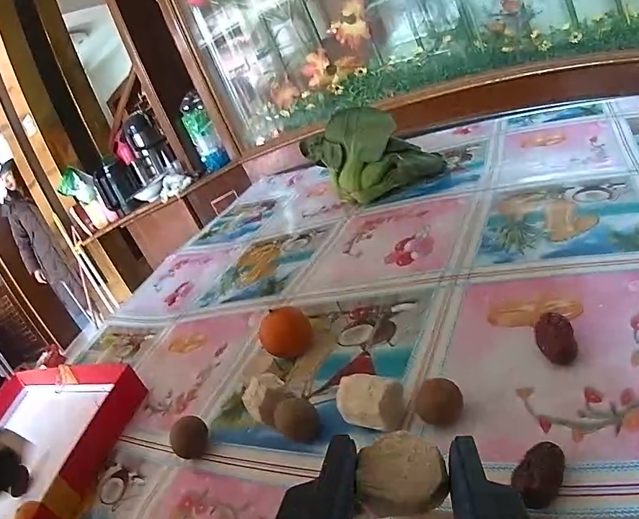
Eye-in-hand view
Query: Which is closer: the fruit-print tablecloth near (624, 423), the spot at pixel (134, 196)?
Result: The fruit-print tablecloth near (624, 423)
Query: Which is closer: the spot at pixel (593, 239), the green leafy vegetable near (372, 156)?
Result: The spot at pixel (593, 239)
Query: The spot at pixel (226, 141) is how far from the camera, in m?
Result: About 1.58 m
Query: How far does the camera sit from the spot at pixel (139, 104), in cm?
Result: About 197 cm
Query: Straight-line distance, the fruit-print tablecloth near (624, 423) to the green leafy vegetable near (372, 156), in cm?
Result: About 36 cm
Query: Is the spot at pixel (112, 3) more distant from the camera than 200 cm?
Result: No
